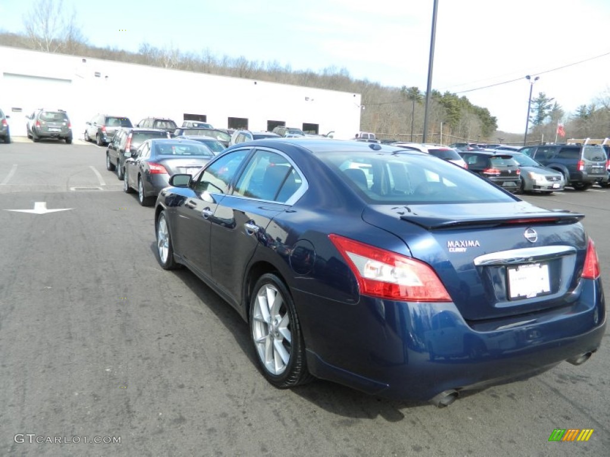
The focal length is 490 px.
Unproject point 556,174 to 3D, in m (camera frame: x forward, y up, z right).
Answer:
(17.77, 1.96, 9.04)

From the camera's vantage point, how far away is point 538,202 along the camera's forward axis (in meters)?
15.1

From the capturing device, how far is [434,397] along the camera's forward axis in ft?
8.32

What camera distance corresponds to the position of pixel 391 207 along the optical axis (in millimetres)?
2918

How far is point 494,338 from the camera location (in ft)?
8.39

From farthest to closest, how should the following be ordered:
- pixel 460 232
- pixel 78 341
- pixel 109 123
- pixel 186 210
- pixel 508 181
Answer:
pixel 109 123
pixel 508 181
pixel 186 210
pixel 78 341
pixel 460 232

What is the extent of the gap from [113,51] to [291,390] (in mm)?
85372

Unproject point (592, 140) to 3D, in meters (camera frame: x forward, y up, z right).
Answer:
(42.16, 7.50, 24.54)

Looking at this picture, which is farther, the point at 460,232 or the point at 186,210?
the point at 186,210

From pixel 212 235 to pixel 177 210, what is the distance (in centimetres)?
115

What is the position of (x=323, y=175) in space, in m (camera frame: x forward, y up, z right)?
(3.30, 0.36, 0.12)

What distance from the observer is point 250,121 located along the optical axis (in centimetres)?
4369

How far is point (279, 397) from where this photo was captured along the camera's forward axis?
10.5 ft

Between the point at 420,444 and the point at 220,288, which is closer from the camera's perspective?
the point at 420,444

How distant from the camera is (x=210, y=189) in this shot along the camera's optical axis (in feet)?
15.5

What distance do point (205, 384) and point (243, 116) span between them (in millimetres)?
41674

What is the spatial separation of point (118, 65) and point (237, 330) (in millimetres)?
37519

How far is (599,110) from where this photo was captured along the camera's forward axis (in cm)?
7338

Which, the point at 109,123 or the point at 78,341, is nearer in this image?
the point at 78,341

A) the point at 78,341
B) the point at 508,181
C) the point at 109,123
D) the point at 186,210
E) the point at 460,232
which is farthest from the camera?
the point at 109,123

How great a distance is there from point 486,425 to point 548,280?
94 centimetres

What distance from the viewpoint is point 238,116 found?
141 ft

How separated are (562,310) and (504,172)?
1485 centimetres
